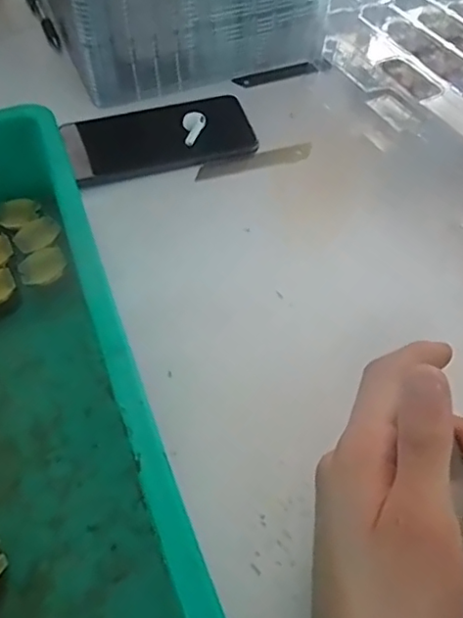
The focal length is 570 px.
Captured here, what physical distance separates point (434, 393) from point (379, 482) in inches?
1.64

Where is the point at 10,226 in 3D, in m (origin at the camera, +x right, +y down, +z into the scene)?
(-0.155, -0.058, 0.390)

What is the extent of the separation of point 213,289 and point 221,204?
8.3cm

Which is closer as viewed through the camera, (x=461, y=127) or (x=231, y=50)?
(x=461, y=127)

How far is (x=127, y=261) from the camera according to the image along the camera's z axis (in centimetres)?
40.0

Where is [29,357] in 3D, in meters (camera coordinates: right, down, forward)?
(-0.125, 0.030, 0.350)

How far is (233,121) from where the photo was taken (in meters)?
0.483

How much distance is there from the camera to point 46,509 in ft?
0.978

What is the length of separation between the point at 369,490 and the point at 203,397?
13.7 centimetres

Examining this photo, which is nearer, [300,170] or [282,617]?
[282,617]

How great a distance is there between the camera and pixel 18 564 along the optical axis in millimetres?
284

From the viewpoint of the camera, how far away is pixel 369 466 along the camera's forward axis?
9.10 inches

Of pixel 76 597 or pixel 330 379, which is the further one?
pixel 330 379

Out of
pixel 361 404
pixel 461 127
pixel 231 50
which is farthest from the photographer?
pixel 231 50

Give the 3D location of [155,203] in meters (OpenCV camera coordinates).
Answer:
(-0.059, -0.081, 0.430)

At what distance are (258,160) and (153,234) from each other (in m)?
0.119

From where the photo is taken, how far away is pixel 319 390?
35.0 centimetres

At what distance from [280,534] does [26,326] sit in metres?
0.198

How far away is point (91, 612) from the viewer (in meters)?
0.275

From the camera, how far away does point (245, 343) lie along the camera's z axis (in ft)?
1.202

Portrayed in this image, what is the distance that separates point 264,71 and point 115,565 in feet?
1.444

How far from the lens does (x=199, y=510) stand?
30.4 centimetres

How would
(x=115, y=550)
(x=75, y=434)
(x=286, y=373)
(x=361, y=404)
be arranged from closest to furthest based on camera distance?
(x=361, y=404) → (x=115, y=550) → (x=75, y=434) → (x=286, y=373)
